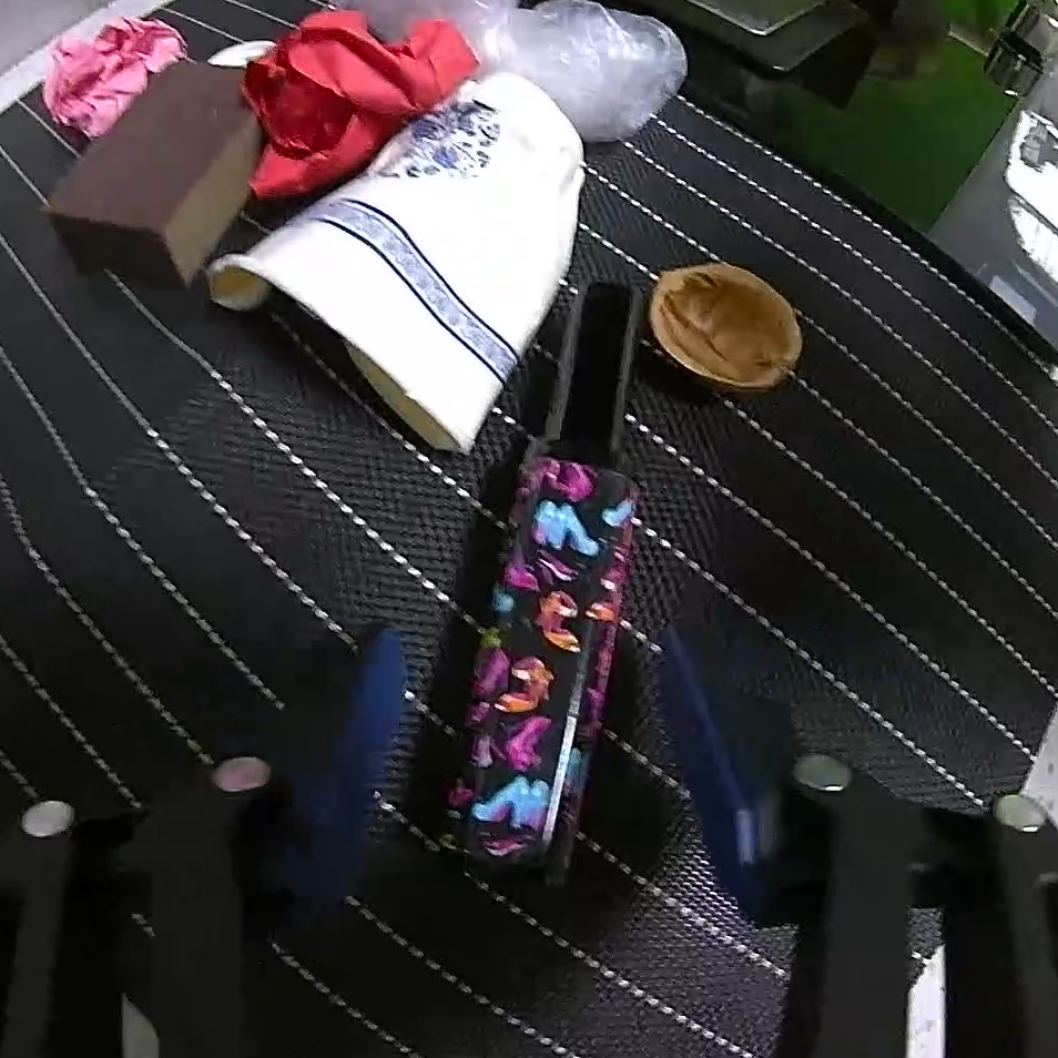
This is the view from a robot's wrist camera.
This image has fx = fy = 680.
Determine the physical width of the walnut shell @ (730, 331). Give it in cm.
approx. 3.9cm
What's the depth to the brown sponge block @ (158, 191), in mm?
approx. 148mm
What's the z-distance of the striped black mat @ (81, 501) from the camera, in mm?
approx. 138mm
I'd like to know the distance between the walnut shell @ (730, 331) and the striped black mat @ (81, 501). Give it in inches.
approx. 6.4in
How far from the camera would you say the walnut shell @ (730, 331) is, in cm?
approx. 15.7cm
